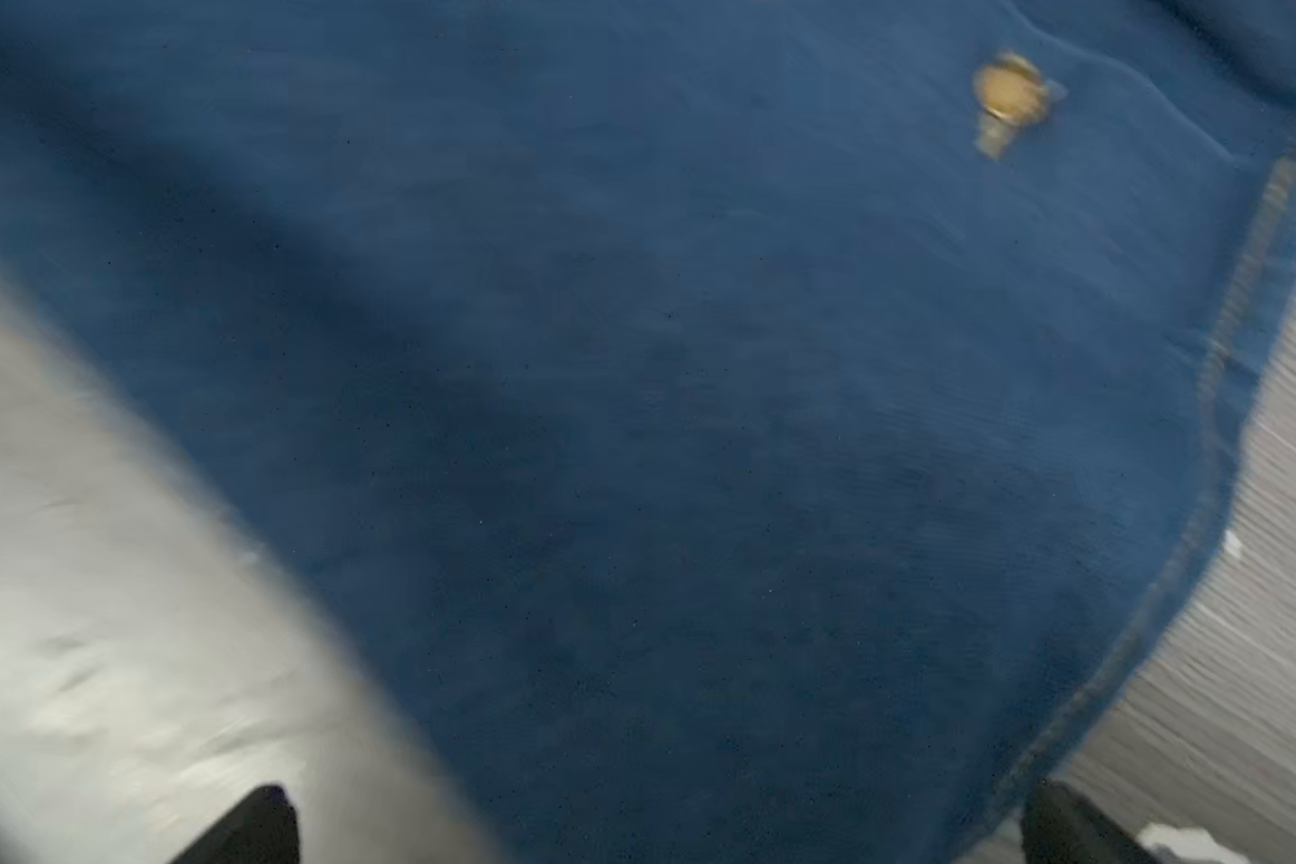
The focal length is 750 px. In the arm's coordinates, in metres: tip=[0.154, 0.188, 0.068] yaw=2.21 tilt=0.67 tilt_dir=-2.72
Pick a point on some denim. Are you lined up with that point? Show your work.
Denim: pixel (719, 411)
Going straight down, the gripper lands at: (614, 717)
Error right in the image ≈ 0.021 m
Error up in the image ≈ 0.059 m
Image right, in the arm's axes = (cos(yaw), sin(yaw)) = (cos(2.21), sin(2.21)) = (-0.597, 0.803)
Image up, in the arm's axes = (-sin(yaw), cos(yaw)) = (-0.803, -0.597)
Move = error right × image right + error up × image up = 0.021 × (-0.597, 0.803) + 0.059 × (-0.803, -0.597) = (-0.060, -0.018) m
Target = tip + move = (0.154, 0.188) + (-0.060, -0.018) = (0.094, 0.170) m
Length of the move = √((-0.060)² + (-0.018)²) = 0.063 m
Lined up (within 0.02 m)? 0.063 ≥ 0.02, so no
